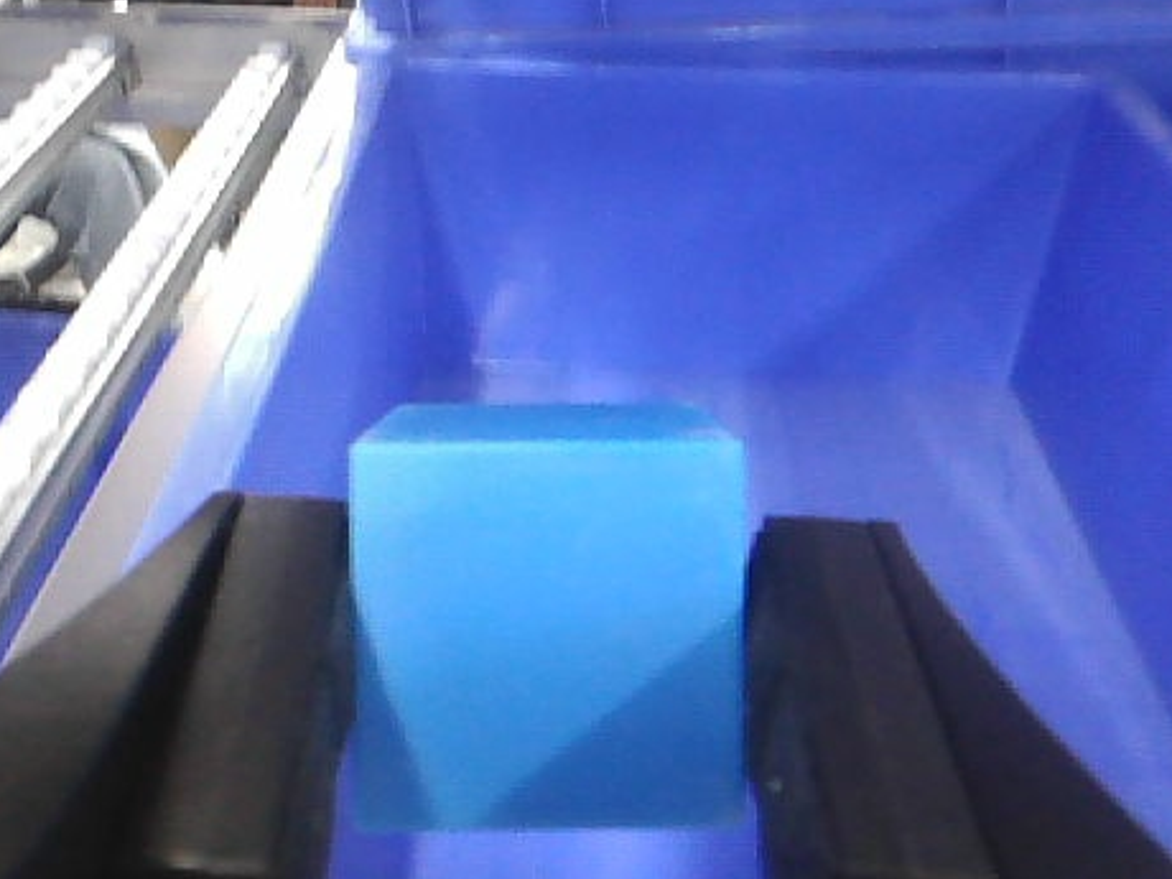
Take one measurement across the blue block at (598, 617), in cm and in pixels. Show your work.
True size ≈ 3.3 cm
Opposite edges: (357, 617), (740, 617)
Size in the image = 740 - 357 = 383 px
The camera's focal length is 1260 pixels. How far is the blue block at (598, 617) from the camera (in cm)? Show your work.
Distance from the camera = focal length · true size / size in the image = 1260 · 3.3 / 383 = 10.9 cm
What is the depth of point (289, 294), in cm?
41.1
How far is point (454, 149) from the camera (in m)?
0.61
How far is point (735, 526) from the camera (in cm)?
10.8
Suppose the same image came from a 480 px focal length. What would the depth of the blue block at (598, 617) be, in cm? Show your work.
Distance from the camera = focal length · true size / size in the image = 480 · 3.3 / 383 = 4.1 cm
